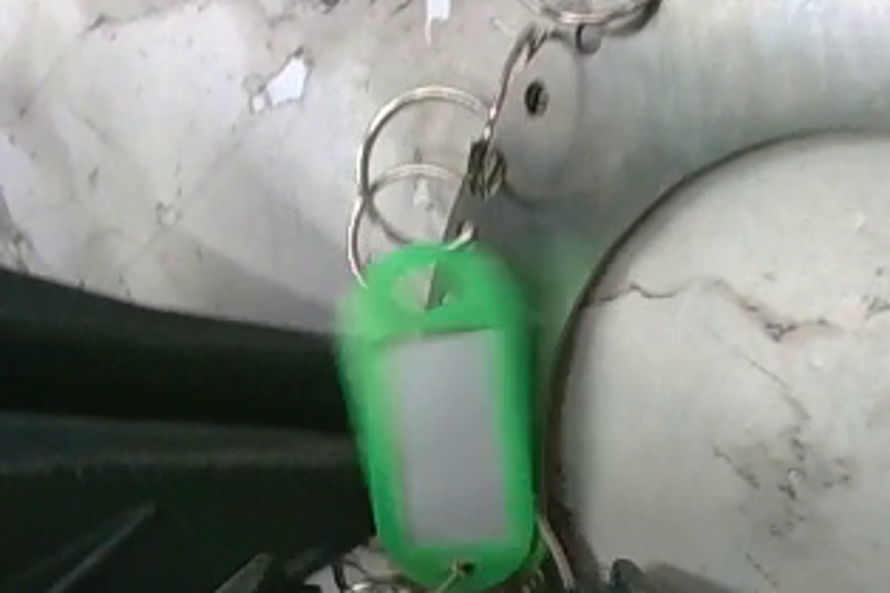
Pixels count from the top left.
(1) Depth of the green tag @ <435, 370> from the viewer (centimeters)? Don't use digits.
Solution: fourteen centimetres
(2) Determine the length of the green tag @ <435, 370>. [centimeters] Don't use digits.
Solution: five centimetres
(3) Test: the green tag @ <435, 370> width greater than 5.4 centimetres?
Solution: no
